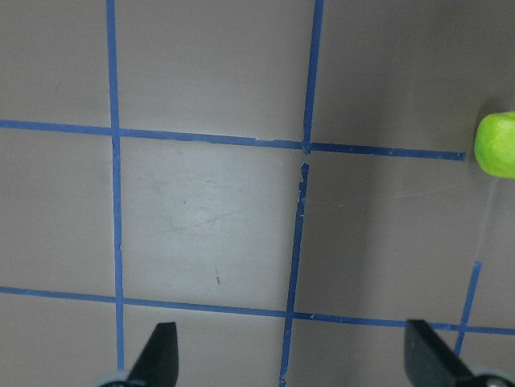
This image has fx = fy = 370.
| vertical error from the gripper axis to the apple, wrist view | up by 83 millimetres |
| the apple left or right of hand | right |
| fingertip plane to the apple | 253 millimetres |
